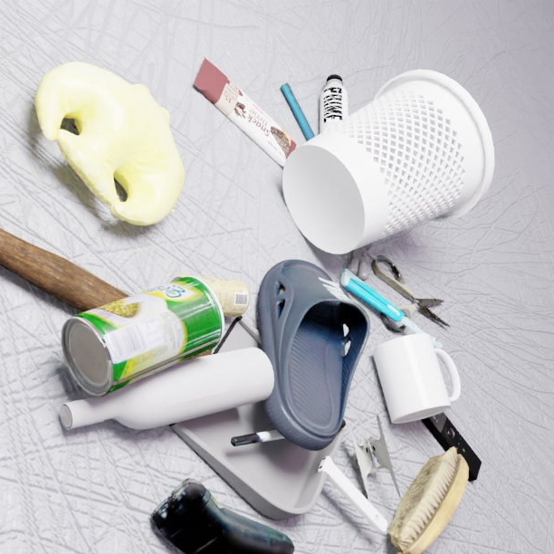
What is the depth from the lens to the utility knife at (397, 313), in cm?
106.5
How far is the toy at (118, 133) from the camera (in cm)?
79.0
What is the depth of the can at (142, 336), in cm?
68.3
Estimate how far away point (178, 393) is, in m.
0.70
